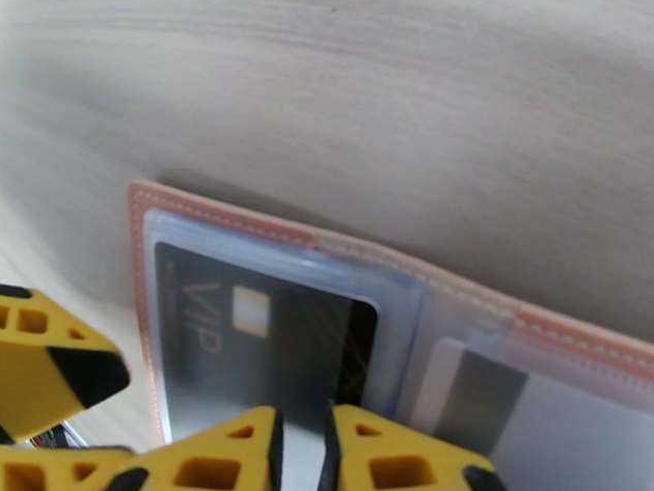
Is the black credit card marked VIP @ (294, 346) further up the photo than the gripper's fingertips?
yes
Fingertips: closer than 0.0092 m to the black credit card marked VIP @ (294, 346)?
no
